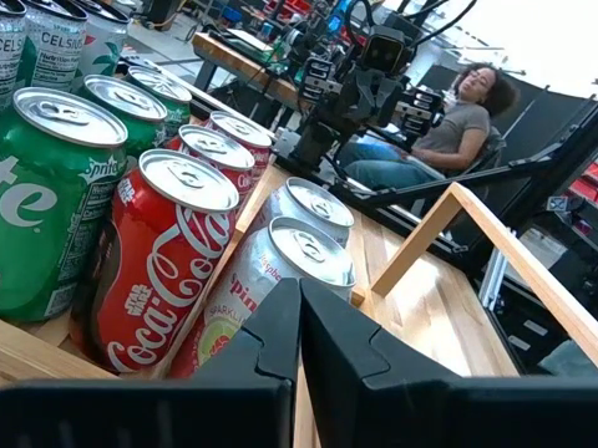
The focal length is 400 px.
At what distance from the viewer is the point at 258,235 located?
0.217 m

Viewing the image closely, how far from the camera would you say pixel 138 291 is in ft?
0.664

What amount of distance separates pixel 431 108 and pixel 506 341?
35.4 centimetres

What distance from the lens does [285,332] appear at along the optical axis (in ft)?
0.239

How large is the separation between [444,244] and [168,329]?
68.9cm

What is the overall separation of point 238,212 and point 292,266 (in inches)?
2.08

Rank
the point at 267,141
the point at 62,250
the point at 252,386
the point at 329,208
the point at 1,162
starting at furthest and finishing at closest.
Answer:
the point at 267,141, the point at 329,208, the point at 62,250, the point at 1,162, the point at 252,386

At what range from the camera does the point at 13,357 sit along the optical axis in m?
0.195

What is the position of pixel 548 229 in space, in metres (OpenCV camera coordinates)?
(0.434, 0.010, 0.740)

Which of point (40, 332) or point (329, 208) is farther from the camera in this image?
point (329, 208)

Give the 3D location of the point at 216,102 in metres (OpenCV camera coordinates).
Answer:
(-0.167, -0.243, 0.799)

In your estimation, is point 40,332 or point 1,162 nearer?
point 1,162

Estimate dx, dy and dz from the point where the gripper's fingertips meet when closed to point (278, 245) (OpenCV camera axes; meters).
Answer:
(-0.011, -0.009, 0.092)

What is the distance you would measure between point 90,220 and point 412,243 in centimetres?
32.1

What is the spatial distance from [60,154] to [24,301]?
91 millimetres

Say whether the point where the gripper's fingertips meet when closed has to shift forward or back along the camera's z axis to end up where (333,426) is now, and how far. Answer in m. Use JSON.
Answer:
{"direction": "back", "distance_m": 0.034}

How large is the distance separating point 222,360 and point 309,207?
0.701 feet

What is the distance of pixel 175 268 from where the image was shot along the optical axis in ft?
0.646

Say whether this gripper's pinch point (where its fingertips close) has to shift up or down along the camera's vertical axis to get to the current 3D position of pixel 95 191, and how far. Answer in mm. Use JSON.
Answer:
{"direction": "up", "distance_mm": 36}

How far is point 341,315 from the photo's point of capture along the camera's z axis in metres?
0.081

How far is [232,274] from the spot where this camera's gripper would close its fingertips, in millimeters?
114

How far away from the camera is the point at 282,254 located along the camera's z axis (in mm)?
199

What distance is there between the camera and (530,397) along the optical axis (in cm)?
3.7

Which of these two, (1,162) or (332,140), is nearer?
(1,162)

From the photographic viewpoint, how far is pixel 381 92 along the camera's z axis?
527 millimetres

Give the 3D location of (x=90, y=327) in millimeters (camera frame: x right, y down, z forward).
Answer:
(-120, 60, 221)

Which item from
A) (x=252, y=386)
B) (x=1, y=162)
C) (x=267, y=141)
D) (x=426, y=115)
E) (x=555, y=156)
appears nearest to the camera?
(x=252, y=386)
